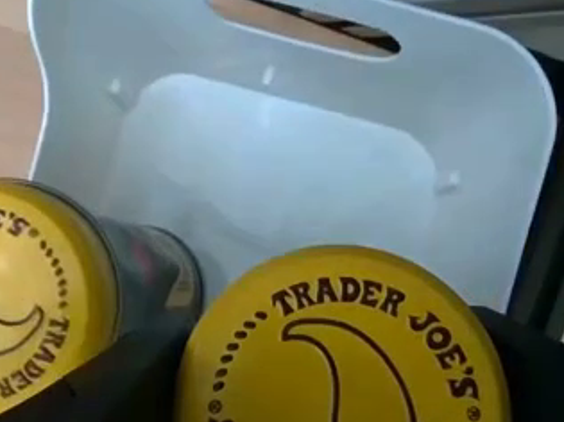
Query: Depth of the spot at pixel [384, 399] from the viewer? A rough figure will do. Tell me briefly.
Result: The depth is 8 centimetres.
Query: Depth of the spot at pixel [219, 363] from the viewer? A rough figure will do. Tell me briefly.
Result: The depth is 8 centimetres.
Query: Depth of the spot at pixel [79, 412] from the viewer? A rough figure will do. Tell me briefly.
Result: The depth is 6 centimetres.
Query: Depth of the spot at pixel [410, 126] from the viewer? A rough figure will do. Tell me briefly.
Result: The depth is 21 centimetres.
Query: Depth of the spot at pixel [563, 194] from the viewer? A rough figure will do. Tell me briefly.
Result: The depth is 21 centimetres.
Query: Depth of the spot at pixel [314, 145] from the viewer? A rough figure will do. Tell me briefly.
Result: The depth is 22 centimetres.
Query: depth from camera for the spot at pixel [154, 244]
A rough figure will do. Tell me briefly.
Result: It's about 17 centimetres away.
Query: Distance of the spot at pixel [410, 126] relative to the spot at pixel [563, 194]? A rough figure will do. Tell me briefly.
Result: I get 6 centimetres.
